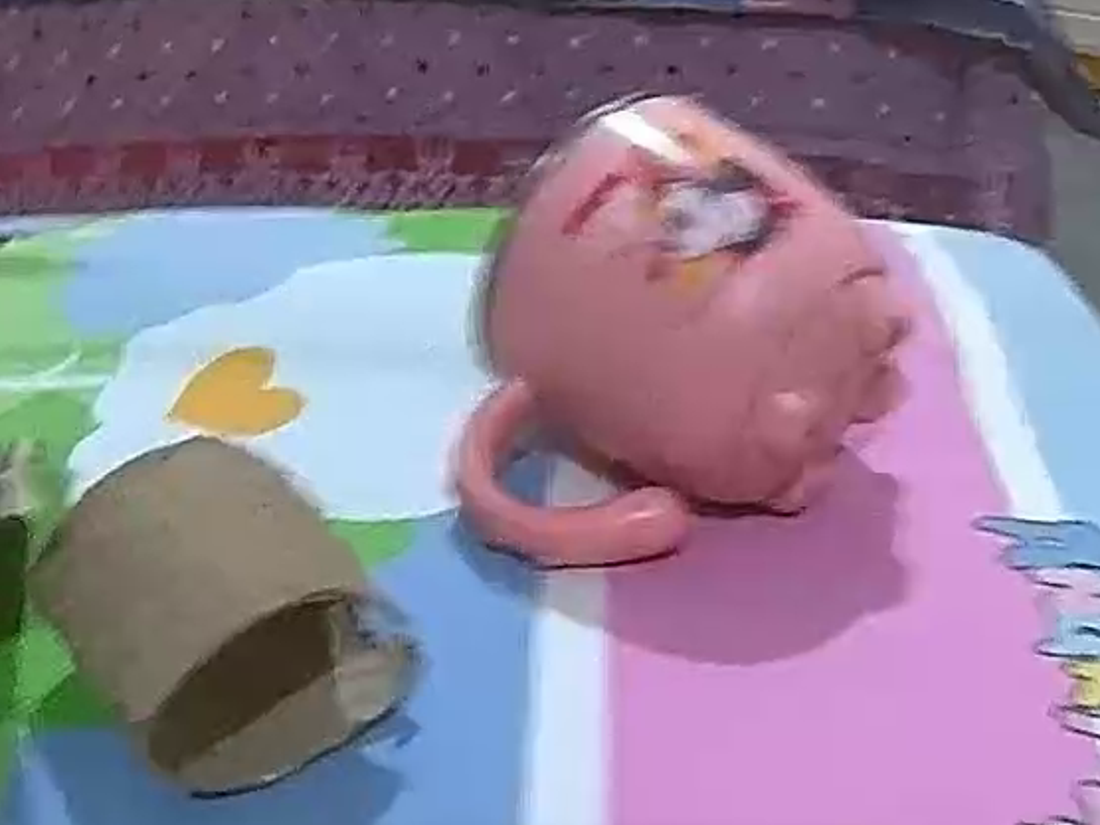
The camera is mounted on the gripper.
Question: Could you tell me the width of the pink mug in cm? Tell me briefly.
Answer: To grasp the pink mug, the gripper must open about 8.9 centimeters.

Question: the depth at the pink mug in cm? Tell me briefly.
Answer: From the lens, the pink mug is about 23.1 centimeters away.

